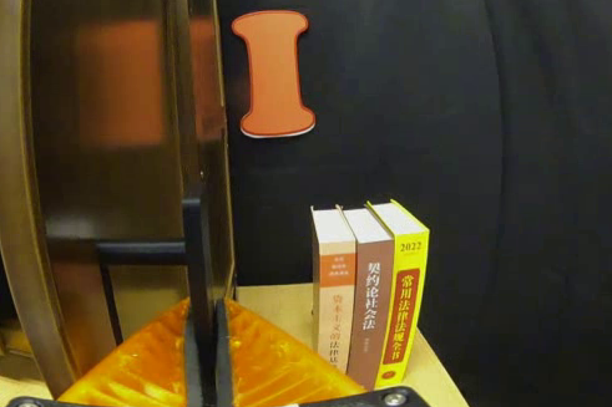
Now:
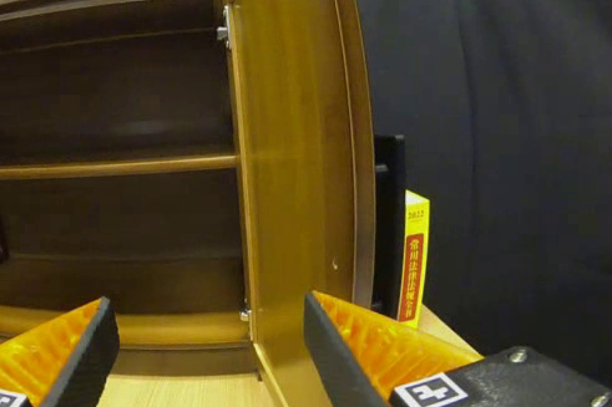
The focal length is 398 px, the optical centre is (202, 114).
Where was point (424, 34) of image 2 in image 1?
[449, 25]
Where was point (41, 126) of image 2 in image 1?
hidden
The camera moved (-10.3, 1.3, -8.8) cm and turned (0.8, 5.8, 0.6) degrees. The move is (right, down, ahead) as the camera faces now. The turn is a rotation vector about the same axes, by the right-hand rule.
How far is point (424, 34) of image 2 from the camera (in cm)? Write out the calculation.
Match in image 1: (449, 25)
Lens distortion: too large to triangulate
Estimated depth ≈ 96.7 cm
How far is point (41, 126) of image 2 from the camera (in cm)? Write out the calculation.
Match in image 1: hidden, so can't triangulate
Estimated depth ≈ 79.4 cm
